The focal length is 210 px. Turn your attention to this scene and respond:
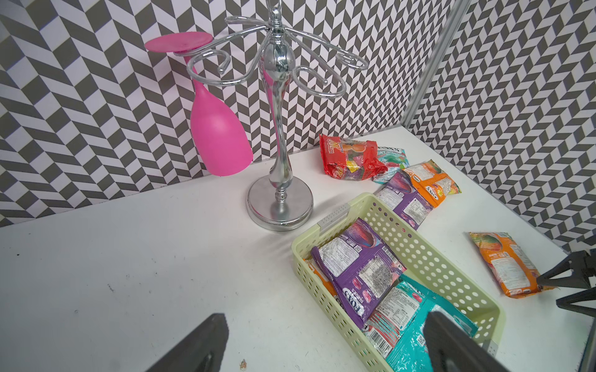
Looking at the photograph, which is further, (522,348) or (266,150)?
(266,150)

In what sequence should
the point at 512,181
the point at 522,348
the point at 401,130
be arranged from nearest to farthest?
the point at 522,348
the point at 512,181
the point at 401,130

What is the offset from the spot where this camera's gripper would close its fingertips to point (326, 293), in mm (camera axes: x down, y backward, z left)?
(76, -206, -15)

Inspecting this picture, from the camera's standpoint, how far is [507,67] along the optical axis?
592 millimetres

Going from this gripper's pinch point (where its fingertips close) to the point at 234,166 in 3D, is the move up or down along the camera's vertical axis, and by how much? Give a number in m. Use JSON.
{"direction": "up", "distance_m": 0.102}

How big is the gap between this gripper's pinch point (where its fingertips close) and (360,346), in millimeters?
247

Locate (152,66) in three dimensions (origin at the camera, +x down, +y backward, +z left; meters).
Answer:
(-0.196, -0.328, 0.257)

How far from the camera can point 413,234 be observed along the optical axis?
38.6 cm

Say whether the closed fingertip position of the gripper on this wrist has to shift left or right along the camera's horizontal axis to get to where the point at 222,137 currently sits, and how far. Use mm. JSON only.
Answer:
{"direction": "left", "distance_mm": 141}

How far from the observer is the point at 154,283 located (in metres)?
0.341

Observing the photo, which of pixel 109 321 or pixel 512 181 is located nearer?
pixel 109 321

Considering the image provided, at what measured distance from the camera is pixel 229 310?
333 millimetres

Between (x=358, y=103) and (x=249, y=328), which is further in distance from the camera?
(x=358, y=103)

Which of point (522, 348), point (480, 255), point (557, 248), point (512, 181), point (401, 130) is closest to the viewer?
point (522, 348)

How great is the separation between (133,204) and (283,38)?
42.2 cm

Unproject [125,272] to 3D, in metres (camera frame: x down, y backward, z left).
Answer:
(0.113, -0.344, 0.316)

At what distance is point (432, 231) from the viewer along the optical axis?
1.702 ft

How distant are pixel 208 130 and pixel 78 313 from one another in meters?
0.311

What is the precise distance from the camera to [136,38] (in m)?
0.300

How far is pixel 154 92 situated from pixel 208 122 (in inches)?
5.54

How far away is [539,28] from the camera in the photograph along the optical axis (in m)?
0.523

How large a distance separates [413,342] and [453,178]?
533mm

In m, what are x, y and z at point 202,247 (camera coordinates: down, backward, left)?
(0.085, -0.392, 0.213)

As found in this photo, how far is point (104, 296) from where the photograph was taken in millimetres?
319

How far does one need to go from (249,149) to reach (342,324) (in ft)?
0.997

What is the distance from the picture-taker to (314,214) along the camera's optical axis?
0.487 meters

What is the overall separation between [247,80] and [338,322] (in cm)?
45.1
